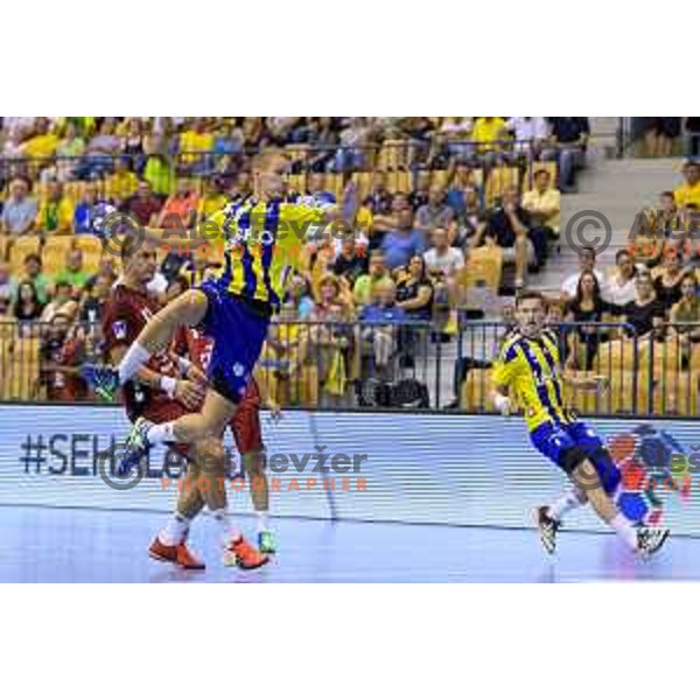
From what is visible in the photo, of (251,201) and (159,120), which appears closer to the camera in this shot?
(251,201)

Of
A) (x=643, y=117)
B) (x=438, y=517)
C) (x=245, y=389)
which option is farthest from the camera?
(x=643, y=117)

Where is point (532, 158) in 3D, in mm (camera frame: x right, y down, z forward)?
(1520, -1597, 17391)

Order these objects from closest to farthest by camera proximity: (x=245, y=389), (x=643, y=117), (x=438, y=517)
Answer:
(x=245, y=389), (x=438, y=517), (x=643, y=117)

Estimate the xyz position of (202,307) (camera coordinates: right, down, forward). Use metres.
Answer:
(-0.81, -0.23, 11.41)

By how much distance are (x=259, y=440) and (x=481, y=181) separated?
15.8 ft

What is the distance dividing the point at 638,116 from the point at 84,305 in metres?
4.78

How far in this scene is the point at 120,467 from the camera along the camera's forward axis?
51.6 ft

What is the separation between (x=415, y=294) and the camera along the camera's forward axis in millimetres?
16031

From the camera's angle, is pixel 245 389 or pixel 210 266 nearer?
pixel 245 389

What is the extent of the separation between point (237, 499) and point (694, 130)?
5265 mm

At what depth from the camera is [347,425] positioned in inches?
593

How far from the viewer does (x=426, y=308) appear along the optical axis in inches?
629

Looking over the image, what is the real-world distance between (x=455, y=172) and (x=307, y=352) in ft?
8.15

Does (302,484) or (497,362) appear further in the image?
(302,484)

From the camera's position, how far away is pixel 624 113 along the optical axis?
15.8 m

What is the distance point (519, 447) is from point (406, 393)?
43.9 inches

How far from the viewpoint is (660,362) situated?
48.1 feet

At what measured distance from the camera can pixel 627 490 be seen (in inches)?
566

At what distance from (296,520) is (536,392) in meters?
3.24

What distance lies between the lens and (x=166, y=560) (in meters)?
12.1

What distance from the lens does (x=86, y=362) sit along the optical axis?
16.5m

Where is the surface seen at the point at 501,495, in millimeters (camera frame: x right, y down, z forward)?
(1067, 1025, 14750)
